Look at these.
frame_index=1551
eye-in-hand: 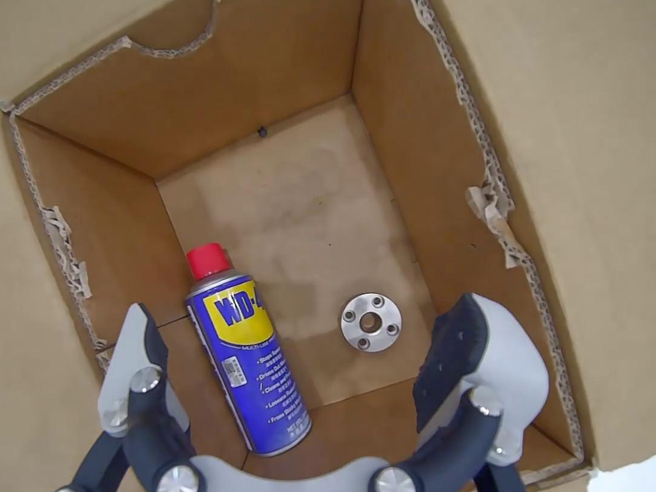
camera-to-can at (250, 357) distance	24.4 cm
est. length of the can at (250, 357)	19.8 cm
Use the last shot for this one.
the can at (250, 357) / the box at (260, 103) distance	21.6 cm
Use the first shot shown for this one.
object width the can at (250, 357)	6.2 cm
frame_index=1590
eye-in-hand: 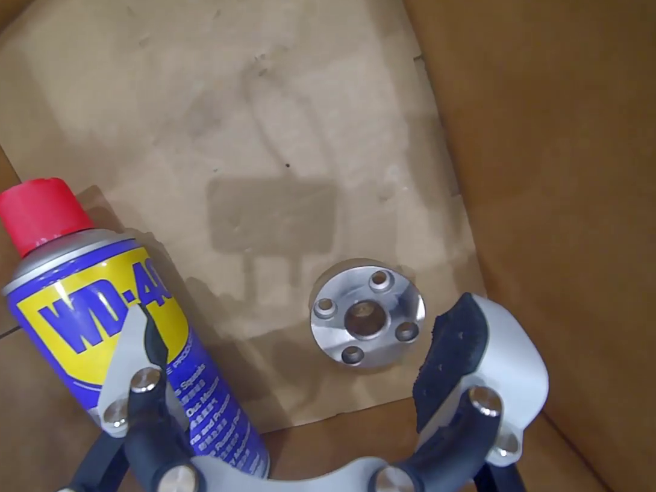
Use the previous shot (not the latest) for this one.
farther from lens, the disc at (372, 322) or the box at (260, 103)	the disc
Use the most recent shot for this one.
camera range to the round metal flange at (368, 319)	14.9 cm
